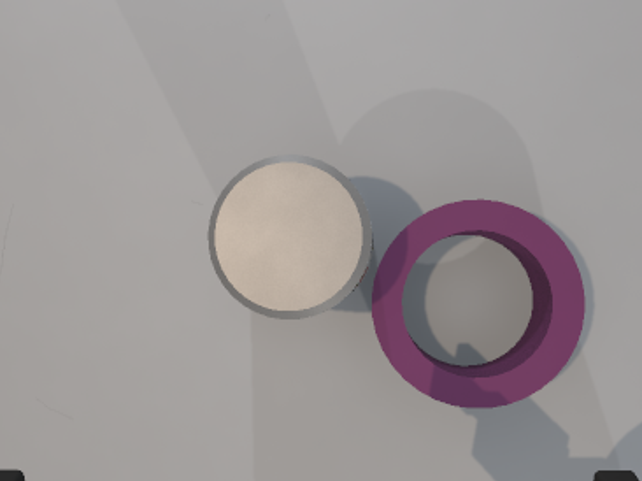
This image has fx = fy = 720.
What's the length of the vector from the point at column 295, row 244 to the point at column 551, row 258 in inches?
5.5
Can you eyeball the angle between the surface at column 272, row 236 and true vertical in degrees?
90
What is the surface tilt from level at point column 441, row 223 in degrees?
0
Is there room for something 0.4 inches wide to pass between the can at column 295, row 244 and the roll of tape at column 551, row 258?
no
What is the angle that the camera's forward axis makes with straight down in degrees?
5
